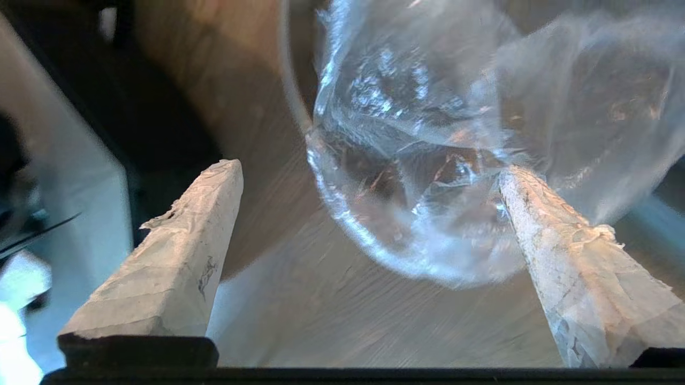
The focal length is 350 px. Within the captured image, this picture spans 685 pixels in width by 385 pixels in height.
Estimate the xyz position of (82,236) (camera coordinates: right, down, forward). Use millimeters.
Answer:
(-290, 48, 384)

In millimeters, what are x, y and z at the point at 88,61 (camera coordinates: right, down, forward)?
(-235, -122, 318)

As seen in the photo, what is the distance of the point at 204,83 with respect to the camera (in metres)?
0.529

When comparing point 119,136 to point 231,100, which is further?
point 231,100

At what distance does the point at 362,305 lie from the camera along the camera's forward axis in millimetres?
663

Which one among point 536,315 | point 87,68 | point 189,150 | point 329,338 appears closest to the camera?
point 87,68

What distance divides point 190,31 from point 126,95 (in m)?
0.201

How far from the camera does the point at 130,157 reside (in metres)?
0.339

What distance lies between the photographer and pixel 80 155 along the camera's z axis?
1.071 feet

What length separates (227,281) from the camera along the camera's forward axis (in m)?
0.735

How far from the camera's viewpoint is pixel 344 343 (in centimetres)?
71.6

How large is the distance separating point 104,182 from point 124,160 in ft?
0.115

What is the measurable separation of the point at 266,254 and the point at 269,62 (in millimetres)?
355

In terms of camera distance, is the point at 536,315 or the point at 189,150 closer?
the point at 189,150

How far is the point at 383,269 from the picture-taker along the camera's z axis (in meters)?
0.611

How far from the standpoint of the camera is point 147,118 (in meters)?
0.379

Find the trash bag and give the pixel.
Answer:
(455, 139)

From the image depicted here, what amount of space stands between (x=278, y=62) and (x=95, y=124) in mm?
252
